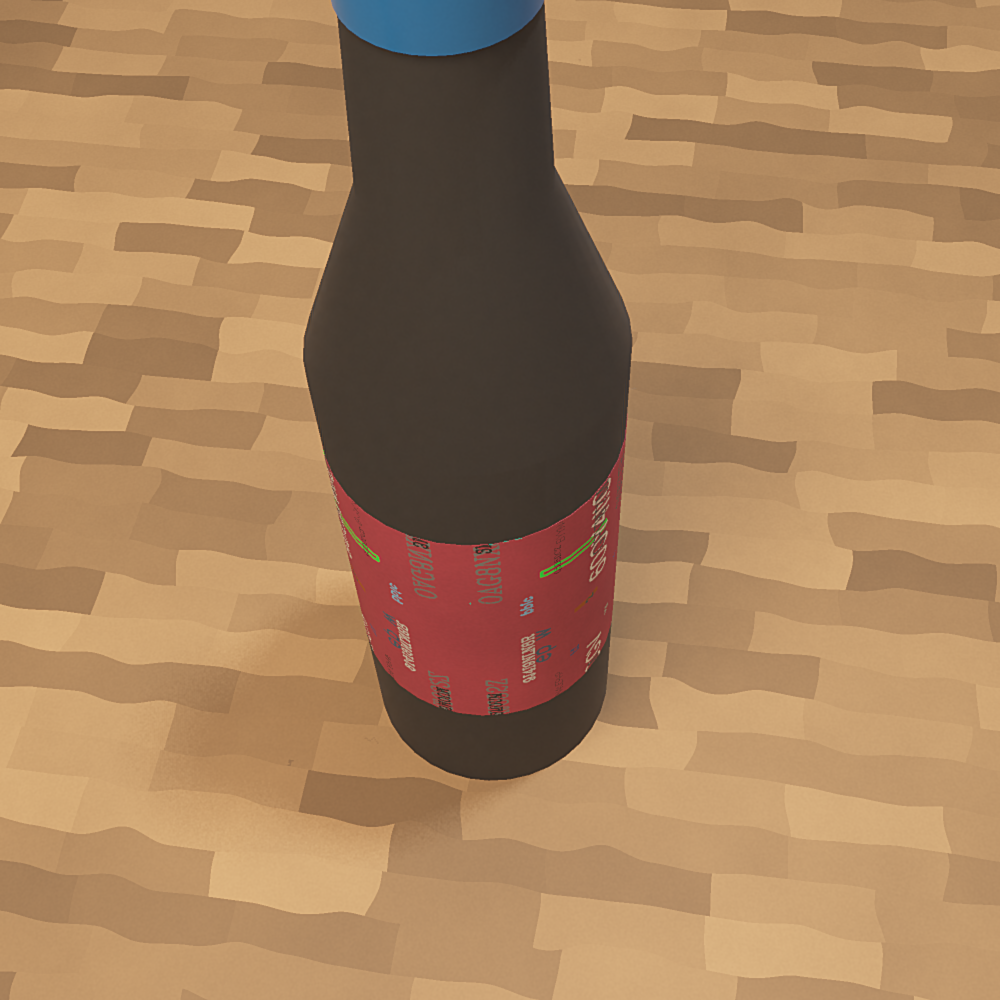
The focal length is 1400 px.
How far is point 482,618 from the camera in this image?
0.282 meters

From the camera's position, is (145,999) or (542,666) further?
(145,999)

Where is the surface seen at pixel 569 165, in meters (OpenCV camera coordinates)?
(0.023, -0.113, 0.473)

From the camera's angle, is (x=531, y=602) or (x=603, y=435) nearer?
(x=603, y=435)

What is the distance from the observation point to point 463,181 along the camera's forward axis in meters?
0.202

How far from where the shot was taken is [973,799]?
348mm

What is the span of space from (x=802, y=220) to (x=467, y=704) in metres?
0.222

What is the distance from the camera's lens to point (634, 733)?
36.1 centimetres

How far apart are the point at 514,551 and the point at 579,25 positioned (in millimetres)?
311

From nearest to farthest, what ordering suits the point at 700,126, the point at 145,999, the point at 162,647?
the point at 145,999, the point at 162,647, the point at 700,126

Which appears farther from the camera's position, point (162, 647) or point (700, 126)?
point (700, 126)

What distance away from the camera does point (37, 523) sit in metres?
0.402

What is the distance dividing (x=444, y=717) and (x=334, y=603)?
0.069 m

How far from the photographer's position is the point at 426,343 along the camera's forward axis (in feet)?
0.735

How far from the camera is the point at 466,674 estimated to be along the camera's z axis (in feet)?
0.998

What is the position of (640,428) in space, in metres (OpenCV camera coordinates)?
(0.041, -0.021, 0.413)

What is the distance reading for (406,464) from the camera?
0.240 metres

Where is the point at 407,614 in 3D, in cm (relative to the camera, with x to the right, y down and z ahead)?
(-1.9, 2.4, 28.9)

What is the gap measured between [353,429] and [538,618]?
0.067 meters

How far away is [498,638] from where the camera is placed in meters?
0.290

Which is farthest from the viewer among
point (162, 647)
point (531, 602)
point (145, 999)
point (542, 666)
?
point (162, 647)

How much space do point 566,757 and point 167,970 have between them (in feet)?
0.357

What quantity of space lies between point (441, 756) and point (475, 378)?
0.148 metres
